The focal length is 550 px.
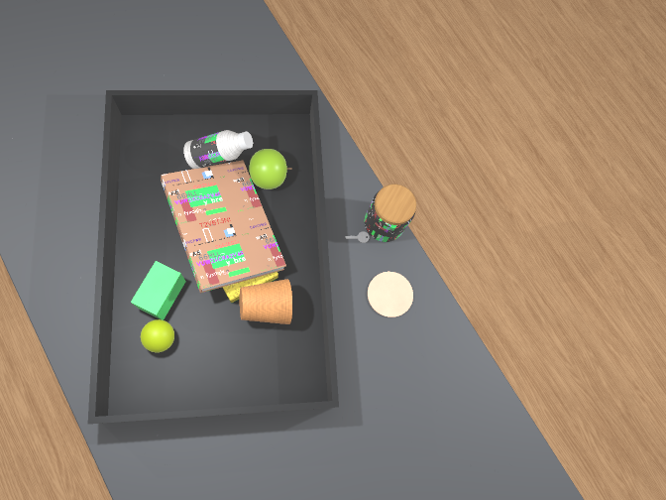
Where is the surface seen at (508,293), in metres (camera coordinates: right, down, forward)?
(0.659, 0.162, 2.066)

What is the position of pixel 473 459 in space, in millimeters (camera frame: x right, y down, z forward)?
(250, 375, 983)

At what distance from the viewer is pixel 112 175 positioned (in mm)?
1014

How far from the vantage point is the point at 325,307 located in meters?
0.968

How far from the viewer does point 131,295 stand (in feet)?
3.269

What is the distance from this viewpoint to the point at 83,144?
1.072 m

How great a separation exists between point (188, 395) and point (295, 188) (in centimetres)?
43.7

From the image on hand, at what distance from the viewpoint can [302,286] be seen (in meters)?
1.037

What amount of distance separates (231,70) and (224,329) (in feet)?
1.793

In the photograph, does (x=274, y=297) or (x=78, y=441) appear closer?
(x=274, y=297)

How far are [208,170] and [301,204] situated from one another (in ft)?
0.625

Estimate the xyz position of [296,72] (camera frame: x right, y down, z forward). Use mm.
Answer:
(-78, -378, 1171)

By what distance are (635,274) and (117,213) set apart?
1944 millimetres

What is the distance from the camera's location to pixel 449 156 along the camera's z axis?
7.234 ft

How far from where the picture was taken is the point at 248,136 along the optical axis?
0.980m

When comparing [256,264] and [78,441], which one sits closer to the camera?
[256,264]

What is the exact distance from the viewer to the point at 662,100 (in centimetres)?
239.9

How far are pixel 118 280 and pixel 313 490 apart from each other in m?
0.510

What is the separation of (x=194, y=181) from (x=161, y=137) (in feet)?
0.504

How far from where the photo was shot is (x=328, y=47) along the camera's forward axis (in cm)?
229.0
